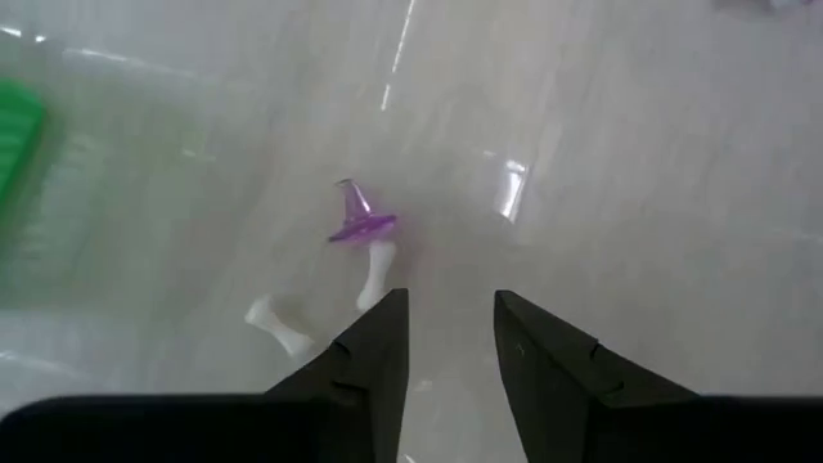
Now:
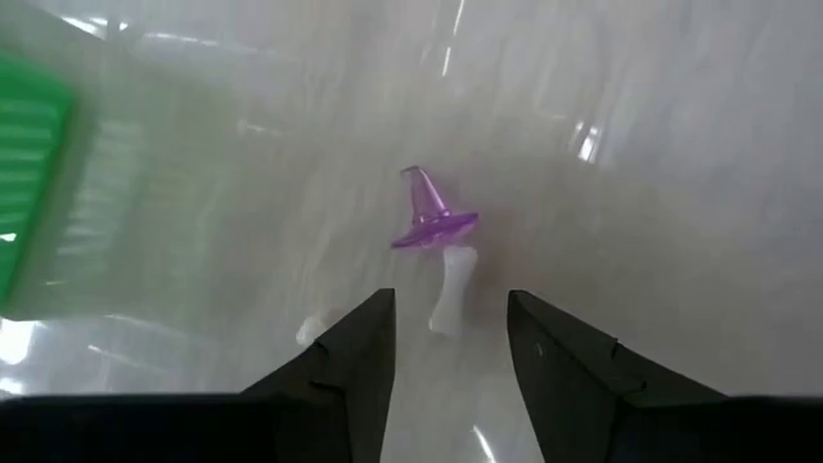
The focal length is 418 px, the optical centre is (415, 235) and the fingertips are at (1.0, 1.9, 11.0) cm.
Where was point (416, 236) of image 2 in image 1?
[347, 232]
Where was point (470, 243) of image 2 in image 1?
[390, 239]
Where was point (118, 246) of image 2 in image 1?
[79, 245]
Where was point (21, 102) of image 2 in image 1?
[1, 112]
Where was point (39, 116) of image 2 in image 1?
[11, 125]
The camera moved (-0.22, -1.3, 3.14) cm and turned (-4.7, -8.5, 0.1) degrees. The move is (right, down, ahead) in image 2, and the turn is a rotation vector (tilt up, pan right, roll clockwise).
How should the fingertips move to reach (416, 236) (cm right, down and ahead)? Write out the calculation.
In image 1: (347, 232)
Lens distortion: small
Without the rotation = (347, 232) rotated by (4.7, 8.5, -0.1) degrees = (409, 198)
Disparity in y = 198 − 236 = -38 px
Pixels from centre = 198 − 235 = -37 px
Depth = (focal length × move down − pixels from centre × move ahead) ÷ disparity = (418 × (-1.3) − (-37) × 3.14) ÷ (-38) = (-543.4 − (-116.18)) ÷ (-38) = -427.22 ÷ (-38) = 11.2 cm
Right of the camera = (x − centre x) × depth ÷ focal length = (416 − 415) × 11.2 ÷ 418 = 0.0 cm
Down from the camera = (y − centre y) × depth ÷ focal length = (236 − 235) × 11.2 ÷ 418 = 0.0 cm
Offset = (right, down, depth) − fingertips = (0.0, 0.0, 11.2) − (1.0, 1.9, 11.0) = (-1.0, -1.9, 0.2) cm
Would the fingertips close on that exact spot? maybe
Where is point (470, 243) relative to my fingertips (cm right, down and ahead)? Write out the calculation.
In image 1: (390, 239)
Lens distortion: small
Without the rotation = (390, 239) rotated by (4.7, 8.5, -0.1) degrees = (452, 205)
Disparity in y = 205 − 243 = -38 px
Pixels from centre = 205 − 235 = -30 px
Depth = (focal length × move down − pixels from centre × move ahead) ÷ disparity = (418 × (-1.3) − (-30) × 3.14) ÷ (-38) = (-543.4 − (-94.2)) ÷ (-38) = -449.2 ÷ (-38) = 11.8 cm
Right of the camera = (x − centre x) × depth ÷ focal length = (470 − 415) × 11.8 ÷ 418 = 1.6 cm
Down from the camera = (y − centre y) × depth ÷ focal length = (243 − 235) × 11.8 ÷ 418 = 0.2 cm
Offset = (right, down, depth) − fingertips = (1.6, 0.2, 11.8) − (1.0, 1.9, 11.0) = (0.6, -1.7, 0.8) cm
Would the fingertips close on that exact spot? maybe
